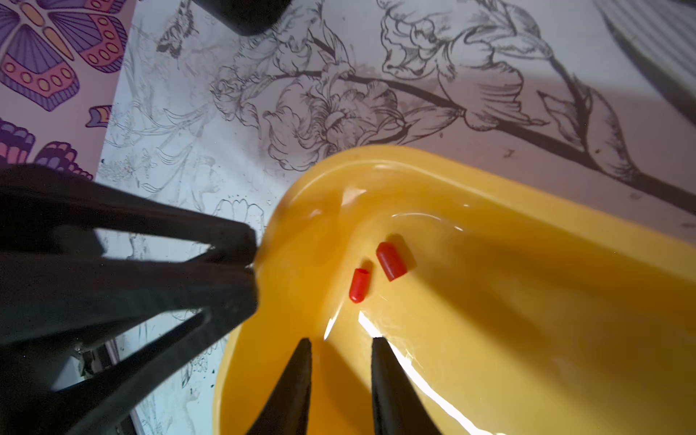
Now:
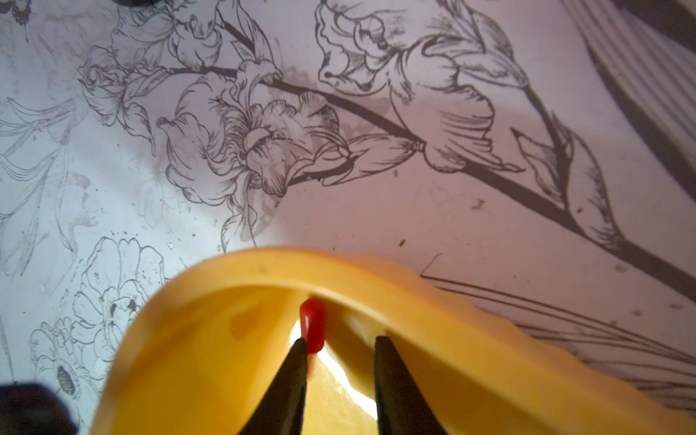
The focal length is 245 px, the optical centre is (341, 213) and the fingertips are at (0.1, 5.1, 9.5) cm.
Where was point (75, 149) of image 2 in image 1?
[206, 139]
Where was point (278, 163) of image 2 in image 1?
[350, 136]
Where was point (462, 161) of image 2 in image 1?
[496, 121]
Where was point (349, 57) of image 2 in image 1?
[406, 52]
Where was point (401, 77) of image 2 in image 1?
[447, 62]
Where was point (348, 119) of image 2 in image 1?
[404, 97]
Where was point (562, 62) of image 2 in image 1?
[582, 34]
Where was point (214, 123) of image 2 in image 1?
[304, 111]
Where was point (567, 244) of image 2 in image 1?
[586, 180]
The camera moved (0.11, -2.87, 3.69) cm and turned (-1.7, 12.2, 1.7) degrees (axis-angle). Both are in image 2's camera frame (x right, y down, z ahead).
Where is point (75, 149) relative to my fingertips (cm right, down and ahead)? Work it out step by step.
In image 1: (206, 139)
Lens distortion: small
With the camera's turn undone = (206, 139) rotated by (1.7, -12.2, -1.7) degrees = (123, 124)
Disparity in x = 123 - 75 = 48 px
Pixels from centre = 123 - 341 = -218 px
Depth = (focal length · move right - pixels from centre · move ahead) / disparity = (245 · 0.11 - (-218) · 3.69) / 48 = (26.95 - (-804.42)) / 48 = 831.37 / 48 = 17.3 cm
Right of the camera ≈ -18.9 cm
Down from the camera ≈ -4.2 cm
From the fingertips = (right, down, depth) - fingertips = (-18.9, -4.2, 17.3) - (0.1, 5.1, 9.5) = (-19.0, -9.3, 7.8) cm
Between the fingers? no
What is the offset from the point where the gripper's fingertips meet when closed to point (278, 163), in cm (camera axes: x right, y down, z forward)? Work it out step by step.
In image 1: (350, 136)
Lens distortion: small, but non-square pixels can throw off triangulation
Depth ≈ 11.8 cm
Right of the camera ≈ -3.1 cm
Down from the camera ≈ -2.2 cm
From the fingertips = (right, down, depth) - fingertips = (-3.1, -2.2, 11.8) - (0.1, 5.1, 9.5) = (-3.2, -7.3, 2.3) cm
Between the fingers? no
